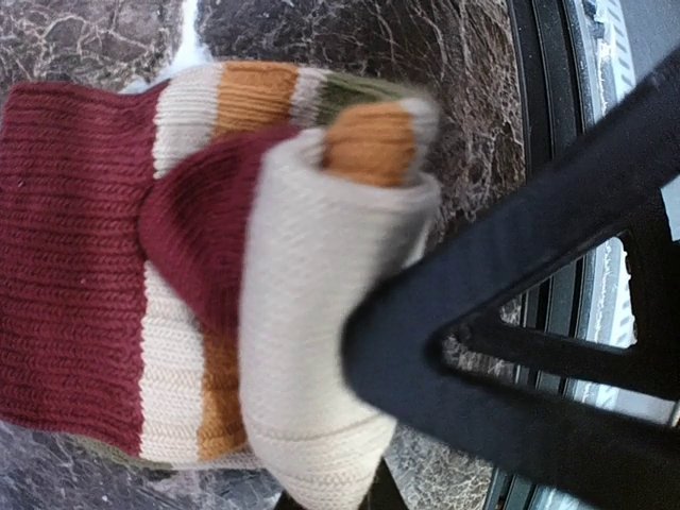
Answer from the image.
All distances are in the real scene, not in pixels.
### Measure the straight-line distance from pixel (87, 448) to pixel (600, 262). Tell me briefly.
Straight line: 8.4 inches.

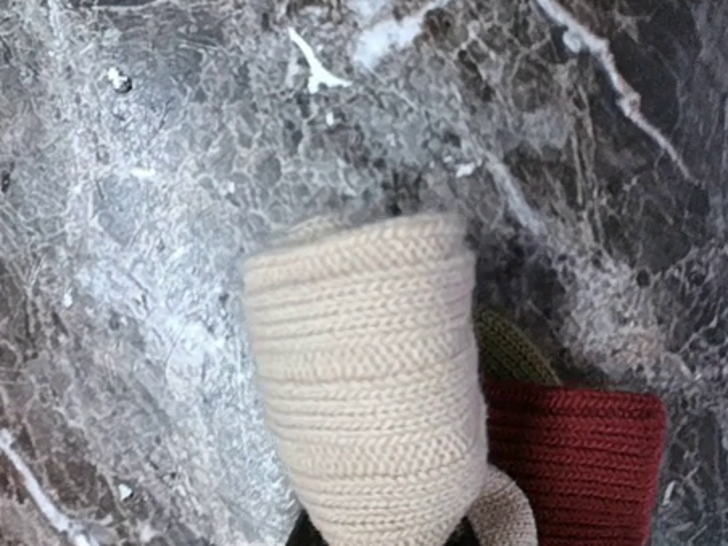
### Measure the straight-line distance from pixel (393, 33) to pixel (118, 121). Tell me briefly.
Straight line: 2.5 inches.

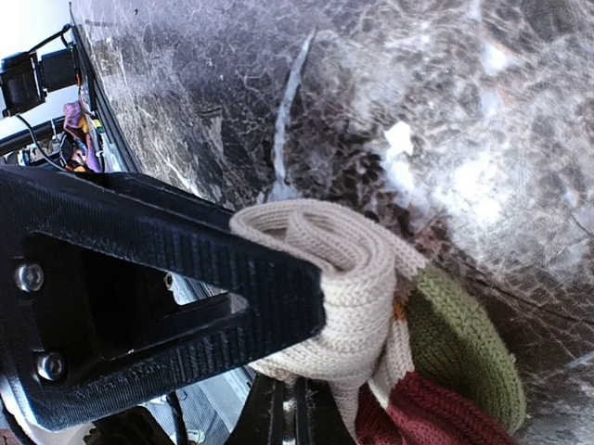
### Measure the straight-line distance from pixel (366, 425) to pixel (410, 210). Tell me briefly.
Straight line: 2.6 inches.

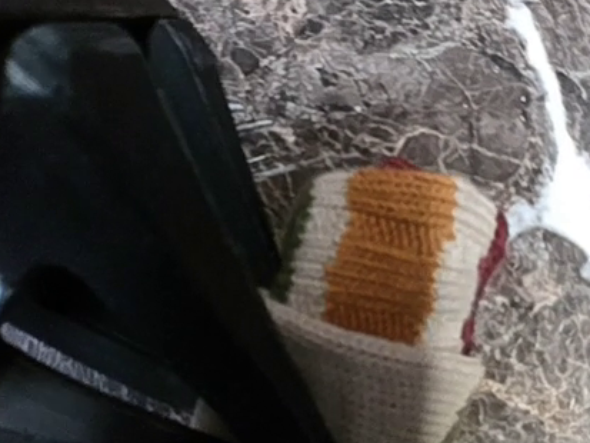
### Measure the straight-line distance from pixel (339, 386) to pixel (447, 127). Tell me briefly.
Straight line: 2.3 inches.

